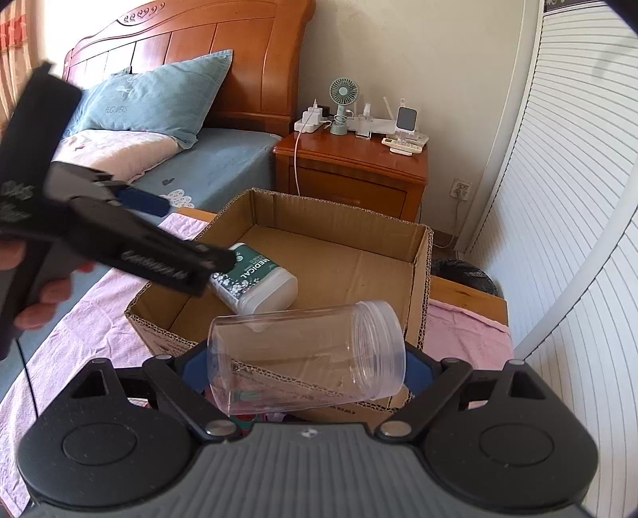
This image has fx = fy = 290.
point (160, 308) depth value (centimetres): 28.1
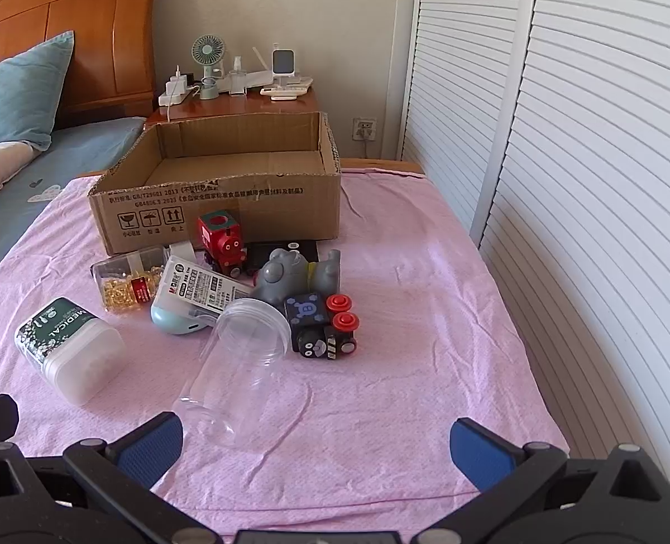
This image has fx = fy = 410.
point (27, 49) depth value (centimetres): 95.3
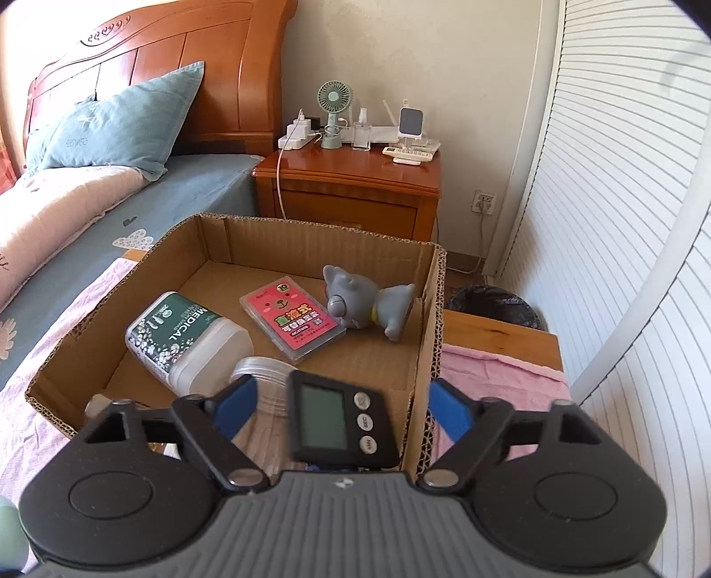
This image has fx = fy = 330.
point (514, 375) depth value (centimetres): 26.3
